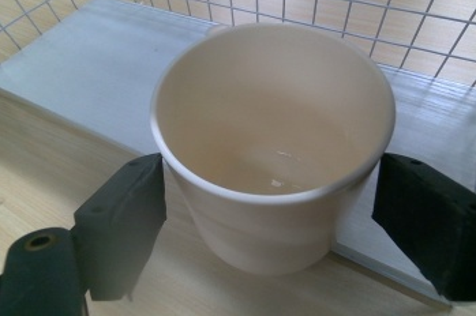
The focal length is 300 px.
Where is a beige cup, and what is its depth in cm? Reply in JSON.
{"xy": [273, 115], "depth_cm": 16.1}
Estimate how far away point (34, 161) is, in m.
0.23
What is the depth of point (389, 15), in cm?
29.9
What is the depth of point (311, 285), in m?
0.16
